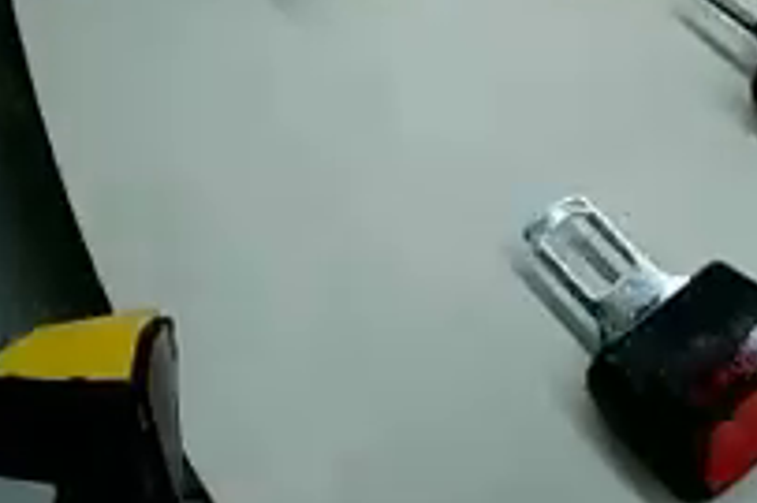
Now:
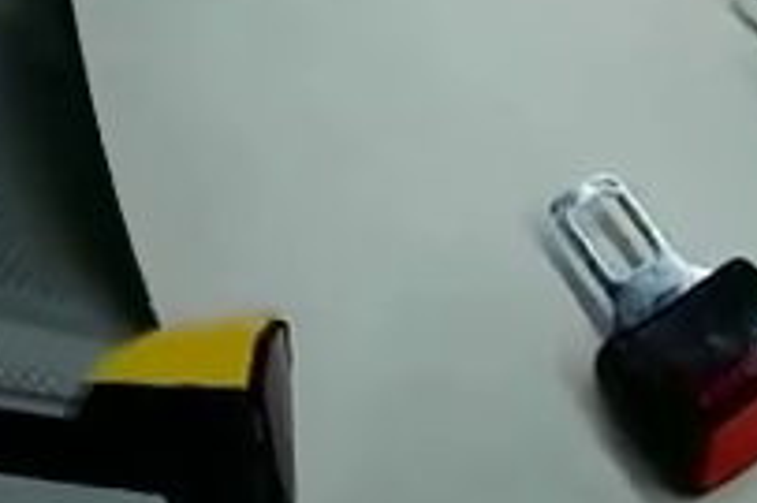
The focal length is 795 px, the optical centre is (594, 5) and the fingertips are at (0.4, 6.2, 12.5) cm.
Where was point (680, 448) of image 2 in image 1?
[682, 455]
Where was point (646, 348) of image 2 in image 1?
[635, 359]
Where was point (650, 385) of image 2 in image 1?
[643, 396]
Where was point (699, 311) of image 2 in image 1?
[682, 317]
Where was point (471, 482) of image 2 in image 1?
out of view
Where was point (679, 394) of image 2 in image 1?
[672, 401]
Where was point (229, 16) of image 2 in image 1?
[187, 84]
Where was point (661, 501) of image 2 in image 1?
out of view
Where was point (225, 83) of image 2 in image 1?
[191, 151]
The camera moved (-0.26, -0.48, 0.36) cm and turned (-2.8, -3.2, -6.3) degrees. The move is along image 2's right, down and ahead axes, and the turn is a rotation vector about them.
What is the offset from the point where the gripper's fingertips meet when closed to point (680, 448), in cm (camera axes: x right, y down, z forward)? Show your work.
Same point in image 1: (682, 455)
Lens distortion: large, but it has little effect on this depth
Corrected for the turn = (682, 455) rotated by (2.8, 3.2, 6.3) degrees = (677, 417)
Disparity in y = 417 - 448 = -31 px
Pixels from centre = 417 - 5 = 412 px
Depth = (focal length · move down - pixels from centre · move ahead) / disparity = (795 · (-0.48) - 412 · 0.36) / (-31) = (-381.6 - 148.32) / (-31) = -529.92 / (-31) = 17.1 cm
Right of the camera ≈ 2.1 cm
Down from the camera ≈ 10.8 cm
Offset = (right, down, depth) - fingertips = (2.1, 10.8, 17.1) - (0.4, 6.2, 12.5) = (1.7, 4.6, 4.6) cm
Between the fingers? no
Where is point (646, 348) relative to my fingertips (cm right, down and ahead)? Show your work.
Same point in image 1: (635, 359)
Lens distortion: large, but it has little effect on this depth
Corrected for the turn = (635, 359) rotated by (2.8, 3.2, 6.3) degrees = (642, 319)
Disparity in y = 319 - 348 = -29 px
Pixels from centre = 319 - 5 = 314 px
Depth = (focal length · move down - pixels from centre · move ahead) / disparity = (795 · (-0.48) - 314 · 0.36) / (-29) = (-381.6 - 113.04) / (-29) = -494.64 / (-29) = 17.1 cm
Right of the camera ≈ 1.2 cm
Down from the camera ≈ 7.9 cm
Offset = (right, down, depth) - fingertips = (1.2, 7.9, 17.1) - (0.4, 6.2, 12.5) = (0.8, 1.7, 4.6) cm
Between the fingers? no
